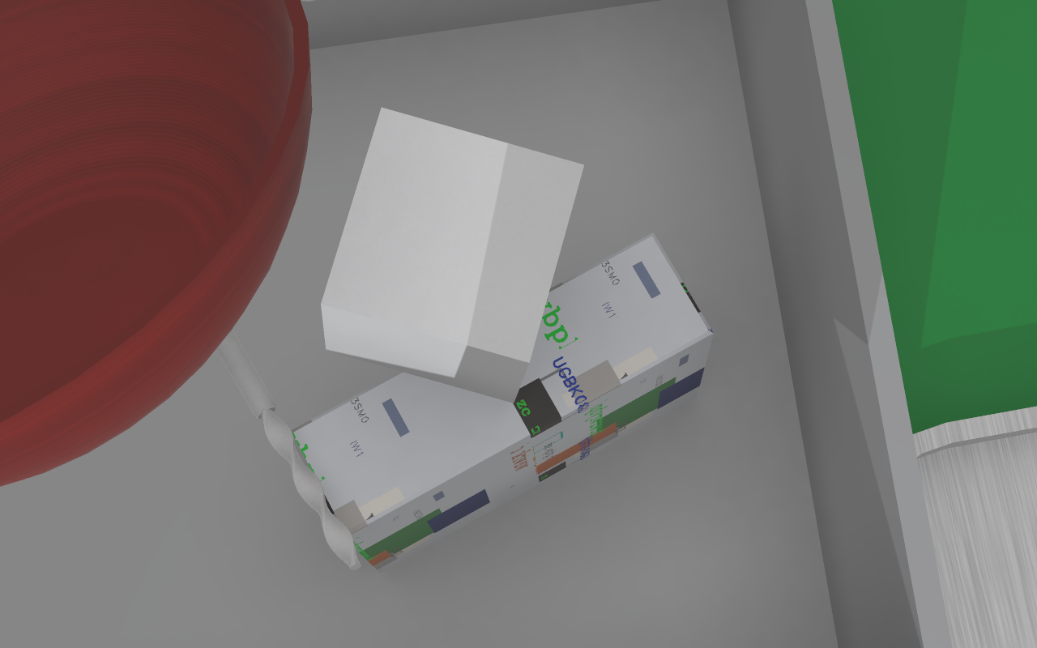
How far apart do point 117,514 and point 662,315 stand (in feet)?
0.519

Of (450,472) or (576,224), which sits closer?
(450,472)

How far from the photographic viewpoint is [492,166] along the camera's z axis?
1.245ft

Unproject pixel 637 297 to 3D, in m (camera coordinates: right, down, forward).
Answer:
(0.026, -0.006, 0.416)

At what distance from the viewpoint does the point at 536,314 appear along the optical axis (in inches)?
14.69

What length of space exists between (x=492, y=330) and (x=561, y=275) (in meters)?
0.123

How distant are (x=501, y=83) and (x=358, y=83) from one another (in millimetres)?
38

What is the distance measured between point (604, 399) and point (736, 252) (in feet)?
0.292

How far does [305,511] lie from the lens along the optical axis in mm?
481

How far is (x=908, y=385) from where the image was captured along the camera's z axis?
485mm

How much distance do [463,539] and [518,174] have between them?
0.427 ft

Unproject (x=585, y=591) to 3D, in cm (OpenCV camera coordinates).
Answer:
(1.7, 6.7, 47.3)

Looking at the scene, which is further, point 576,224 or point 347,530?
point 576,224

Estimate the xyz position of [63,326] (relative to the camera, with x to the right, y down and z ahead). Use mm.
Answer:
(-93, 0, 387)

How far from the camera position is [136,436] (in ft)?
1.598

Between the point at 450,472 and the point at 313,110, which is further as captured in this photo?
the point at 313,110

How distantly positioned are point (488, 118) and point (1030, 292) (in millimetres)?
149

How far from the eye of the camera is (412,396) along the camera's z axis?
413 mm

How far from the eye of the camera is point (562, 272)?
493mm

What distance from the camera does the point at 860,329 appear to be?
1.220 ft

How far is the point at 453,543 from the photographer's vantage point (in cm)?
47.7
